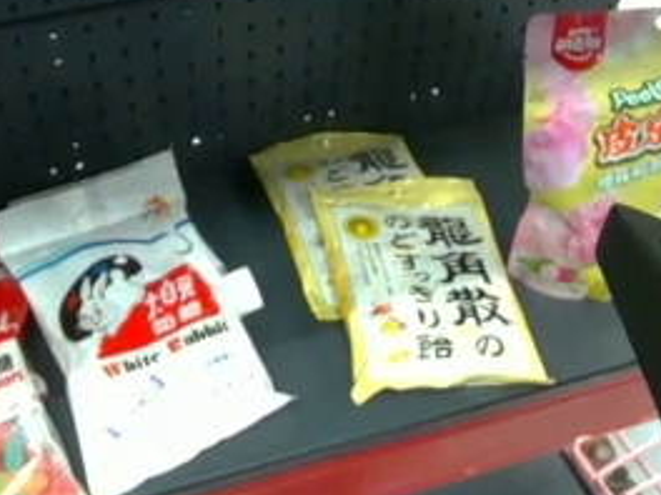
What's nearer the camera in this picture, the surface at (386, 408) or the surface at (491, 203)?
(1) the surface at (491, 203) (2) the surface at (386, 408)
(2) the surface at (386, 408)
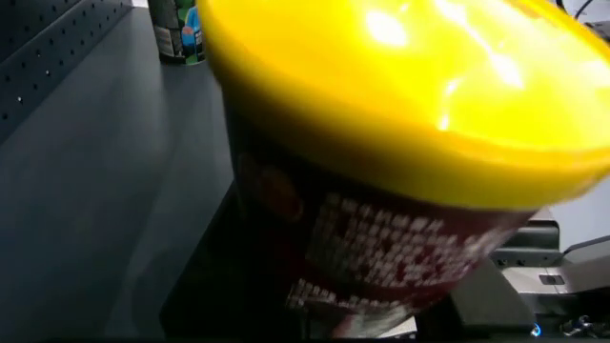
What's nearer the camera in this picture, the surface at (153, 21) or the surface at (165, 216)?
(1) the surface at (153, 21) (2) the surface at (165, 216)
(2) the surface at (165, 216)
